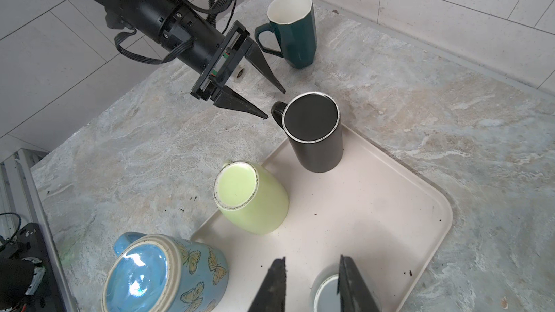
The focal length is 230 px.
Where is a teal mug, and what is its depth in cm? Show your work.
Pixel: (294, 30)
Endpoints: (267, 13), (316, 39)
Size in pixels = sqrt((316 - 267)^2 + (39 - 13)^2) = 55 px
True size: about 10.0 cm
Distance = focal length * true size / size in pixels = 230 * 10.0 / 55 = 41.8 cm
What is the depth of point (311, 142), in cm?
29.4
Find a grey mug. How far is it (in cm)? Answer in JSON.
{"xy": [325, 298], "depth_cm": 21.0}
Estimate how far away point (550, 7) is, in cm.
33.0
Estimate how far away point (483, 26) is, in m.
0.403
